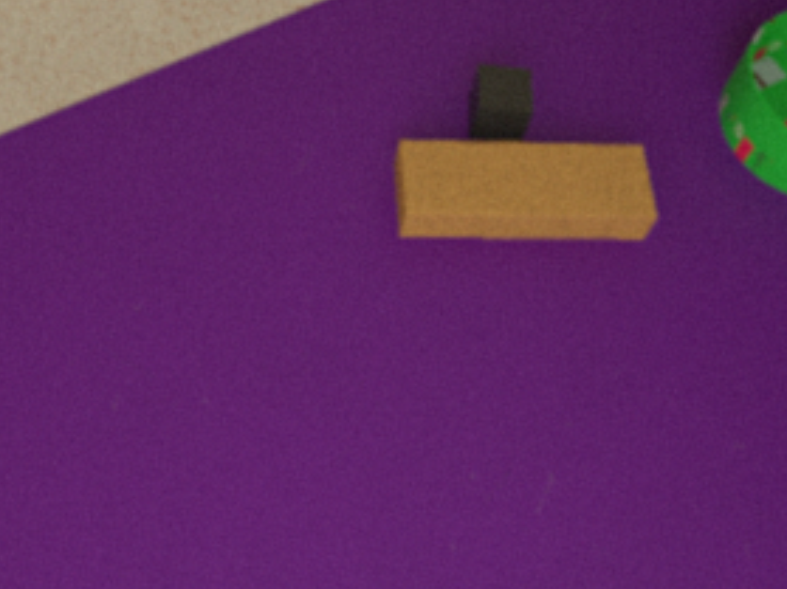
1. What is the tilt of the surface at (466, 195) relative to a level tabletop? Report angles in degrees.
0°
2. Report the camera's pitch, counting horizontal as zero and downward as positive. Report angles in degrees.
62°
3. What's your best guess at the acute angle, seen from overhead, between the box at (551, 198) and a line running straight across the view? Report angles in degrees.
4°
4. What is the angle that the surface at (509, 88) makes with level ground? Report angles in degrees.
0°
